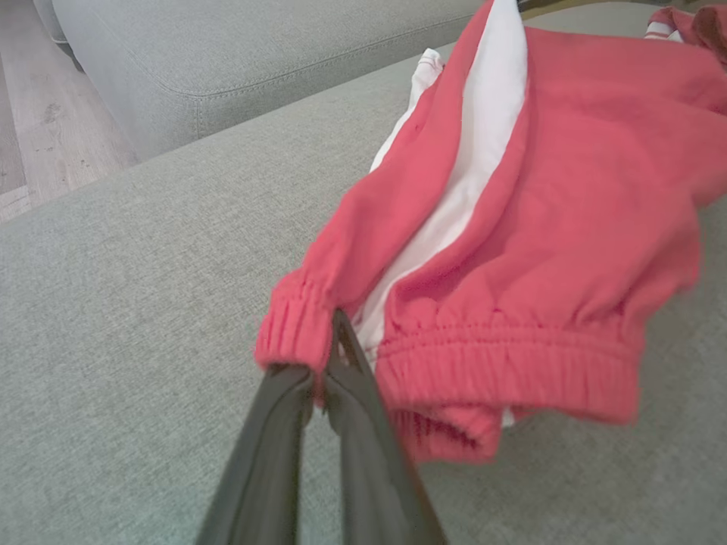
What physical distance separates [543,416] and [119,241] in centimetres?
21.3

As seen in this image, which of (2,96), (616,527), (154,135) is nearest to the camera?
(616,527)

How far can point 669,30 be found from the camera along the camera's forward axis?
0.349 meters

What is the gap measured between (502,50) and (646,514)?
0.225m

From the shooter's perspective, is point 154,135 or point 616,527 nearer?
point 616,527

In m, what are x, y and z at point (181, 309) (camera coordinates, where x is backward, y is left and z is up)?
(-0.156, 0.081, -0.017)

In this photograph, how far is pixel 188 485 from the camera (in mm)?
112

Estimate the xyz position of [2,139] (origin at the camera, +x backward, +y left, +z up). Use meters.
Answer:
(-0.930, 1.035, 0.389)

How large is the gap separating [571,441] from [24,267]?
0.262m

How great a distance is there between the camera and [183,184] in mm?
222

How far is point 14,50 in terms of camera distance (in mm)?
1363

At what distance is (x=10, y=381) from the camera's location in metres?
0.132

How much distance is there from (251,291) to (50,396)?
9.1 centimetres

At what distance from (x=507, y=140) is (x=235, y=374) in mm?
163

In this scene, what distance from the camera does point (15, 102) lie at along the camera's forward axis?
1.067 metres

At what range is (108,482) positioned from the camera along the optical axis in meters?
0.111

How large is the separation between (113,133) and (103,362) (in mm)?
1079

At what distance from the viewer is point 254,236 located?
18.8 centimetres

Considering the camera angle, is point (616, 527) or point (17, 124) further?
point (17, 124)

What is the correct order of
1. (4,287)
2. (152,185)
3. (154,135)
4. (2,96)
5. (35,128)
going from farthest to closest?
(2,96)
(35,128)
(154,135)
(152,185)
(4,287)

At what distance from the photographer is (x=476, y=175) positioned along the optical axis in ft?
0.574

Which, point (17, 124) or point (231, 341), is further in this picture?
point (17, 124)

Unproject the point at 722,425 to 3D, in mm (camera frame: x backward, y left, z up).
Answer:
(-133, -123, -52)
